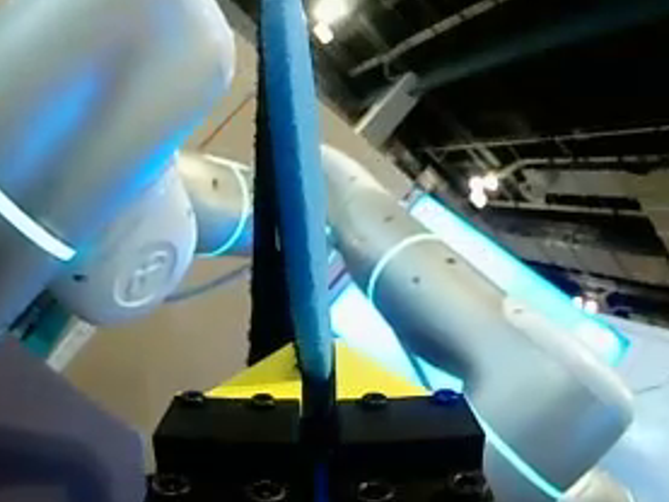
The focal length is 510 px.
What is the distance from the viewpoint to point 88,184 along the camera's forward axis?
0.164m

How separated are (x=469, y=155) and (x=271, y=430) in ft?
28.218

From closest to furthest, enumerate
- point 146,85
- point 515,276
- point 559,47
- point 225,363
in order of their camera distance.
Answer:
point 146,85 < point 515,276 < point 225,363 < point 559,47

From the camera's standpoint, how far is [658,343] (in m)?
2.234

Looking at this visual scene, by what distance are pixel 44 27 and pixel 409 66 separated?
7919mm

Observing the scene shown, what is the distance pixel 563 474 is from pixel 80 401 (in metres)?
0.859

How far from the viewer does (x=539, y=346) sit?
0.350 metres

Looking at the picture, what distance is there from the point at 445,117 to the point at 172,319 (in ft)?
22.376

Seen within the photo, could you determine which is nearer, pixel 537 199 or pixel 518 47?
pixel 518 47

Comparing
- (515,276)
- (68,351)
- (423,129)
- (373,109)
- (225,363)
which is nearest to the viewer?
(68,351)

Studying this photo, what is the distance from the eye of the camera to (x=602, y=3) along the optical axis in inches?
182.08

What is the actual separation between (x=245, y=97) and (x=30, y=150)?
2.114 meters

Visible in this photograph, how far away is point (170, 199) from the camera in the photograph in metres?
0.259

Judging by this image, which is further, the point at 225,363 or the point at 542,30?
the point at 542,30

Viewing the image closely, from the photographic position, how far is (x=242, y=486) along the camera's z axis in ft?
0.259

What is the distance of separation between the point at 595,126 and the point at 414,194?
5.115m

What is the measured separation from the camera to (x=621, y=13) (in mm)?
4479

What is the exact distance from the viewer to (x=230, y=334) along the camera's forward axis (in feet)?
6.898

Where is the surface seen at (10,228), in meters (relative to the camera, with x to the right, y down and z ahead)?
(-0.109, -0.003, 0.149)

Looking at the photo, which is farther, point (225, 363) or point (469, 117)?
point (469, 117)

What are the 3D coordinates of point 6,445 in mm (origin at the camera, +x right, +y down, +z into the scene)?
(-445, 297, 572)

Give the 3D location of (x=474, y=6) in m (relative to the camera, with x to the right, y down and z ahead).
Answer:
(1.808, -3.025, 5.735)

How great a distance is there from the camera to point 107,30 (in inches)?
5.89
